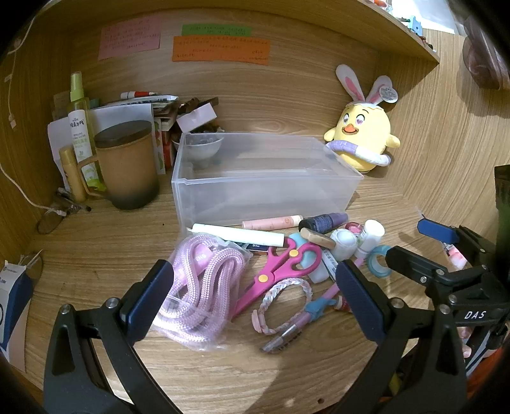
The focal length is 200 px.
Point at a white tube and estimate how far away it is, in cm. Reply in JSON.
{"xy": [239, 235], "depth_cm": 21.6}
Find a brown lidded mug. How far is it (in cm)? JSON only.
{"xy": [127, 166], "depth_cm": 21.1}
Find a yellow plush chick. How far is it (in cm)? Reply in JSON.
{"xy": [363, 137], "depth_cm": 36.5}
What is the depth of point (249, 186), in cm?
21.5
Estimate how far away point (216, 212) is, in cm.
23.0
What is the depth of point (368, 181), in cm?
41.3
